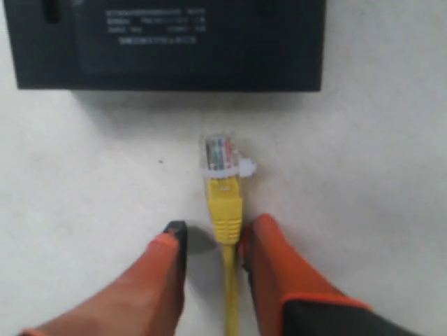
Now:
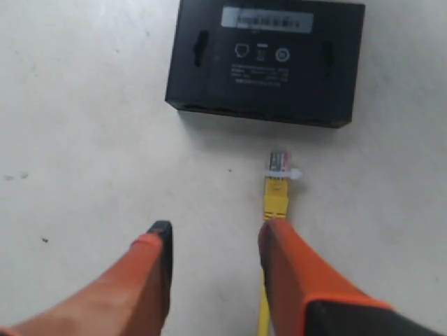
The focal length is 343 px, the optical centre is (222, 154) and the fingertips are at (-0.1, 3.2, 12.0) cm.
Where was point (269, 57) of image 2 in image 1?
out of view
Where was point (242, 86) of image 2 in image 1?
[132, 50]
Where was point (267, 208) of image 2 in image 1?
[216, 216]
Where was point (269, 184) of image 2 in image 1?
[212, 186]
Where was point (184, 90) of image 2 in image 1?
[43, 69]
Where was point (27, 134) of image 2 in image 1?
out of view
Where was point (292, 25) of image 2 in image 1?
out of view
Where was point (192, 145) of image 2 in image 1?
[100, 131]
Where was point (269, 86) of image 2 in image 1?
[178, 44]
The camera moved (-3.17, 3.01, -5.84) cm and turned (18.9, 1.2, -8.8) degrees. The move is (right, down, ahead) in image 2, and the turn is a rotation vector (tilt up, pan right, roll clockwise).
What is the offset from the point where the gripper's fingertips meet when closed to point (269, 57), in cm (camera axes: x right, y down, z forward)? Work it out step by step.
In image 1: out of view, so can't triangulate
Depth ≈ 15.2 cm
Right of the camera = (x − centre x) × depth ÷ focal length = (269 − 222) × 15.2 ÷ 343 = 2.1 cm
Down from the camera = (y − centre y) × depth ÷ focal length = (57 − 154) × 15.2 ÷ 343 = -4.3 cm
From the fingertips = (right, down, depth) − fingertips = (2.1, -4.3, 15.2) − (-0.1, 3.2, 12.0) = (2.2, -7.5, 3.2) cm
Would the fingertips close on that exact spot? no
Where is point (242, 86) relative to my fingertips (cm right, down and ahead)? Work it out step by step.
In image 1: (132, 50)
Lens distortion: small
Without the rotation = (132, 50) rotated by (-18.9, -1.2, 8.8) degrees = (137, 153)
Disparity in x = 137 − 242 = -105 px
Pixels from centre = 137 − 222 = -85 px
Depth = (focal length × move right − pixels from centre × move ahead) ÷ disparity = (343 × (-3.17) − (-85) × (-5.84)) ÷ (-105) = (-1087.31 − 496.4) ÷ (-105) = -1583.71 ÷ (-105) = 15.1 cm
Right of the camera = (x − centre x) × depth ÷ focal length = (242 − 222) × 15.1 ÷ 343 = 0.9 cm
Down from the camera = (y − centre y) × depth ÷ focal length = (86 − 154) × 15.1 ÷ 343 = -3.0 cm
From the fingertips = (right, down, depth) − fingertips = (0.9, -3.0, 15.1) − (-0.1, 3.2, 12.0) = (1.0, -6.2, 3.1) cm
Would the fingertips close on that exact spot? no
